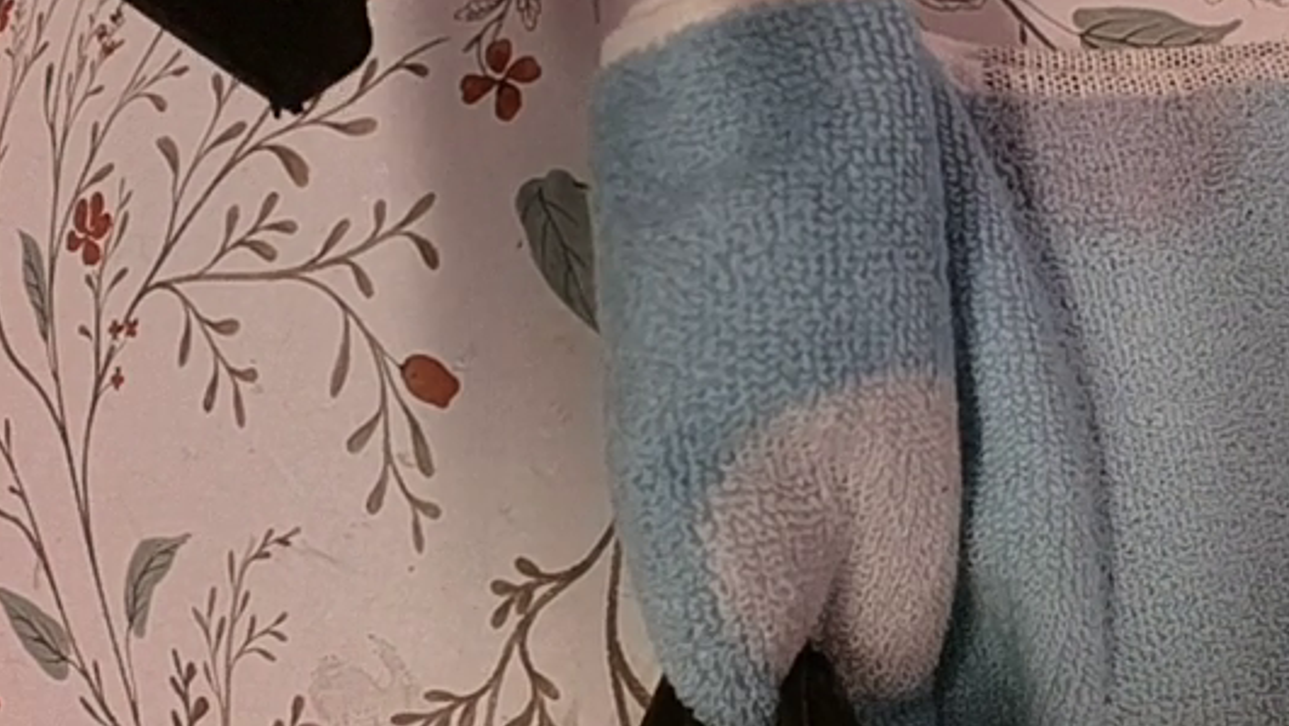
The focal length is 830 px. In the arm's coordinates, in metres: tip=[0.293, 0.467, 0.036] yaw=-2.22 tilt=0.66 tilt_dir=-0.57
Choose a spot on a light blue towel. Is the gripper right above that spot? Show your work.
Light blue towel: at (930, 367)
Spot straight below the gripper: (750, 686)
Error right in the image ≈ 0.022 m
Error up in the image ≈ 0.038 m
Image right, in the arm's axes = (cos(yaw), sin(yaw)) = (cos(-2.22), sin(-2.22)) = (-0.605, -0.797)
Image up, in the arm's axes = (-sin(yaw), cos(yaw)) = (0.797, -0.605)
Move = error right × image right + error up × image up = 0.022 × (-0.605, -0.797) + 0.038 × (0.797, -0.605) = (0.017, -0.041) m
New position = tip + move = (0.293, 0.467) + (0.017, -0.041) = (0.310, 0.426) m
Length of the move = √(0.017² + (-0.041)²) = 0.044 m
Lined up (within 0.02 m)? 0.044 ≥ 0.02, so no
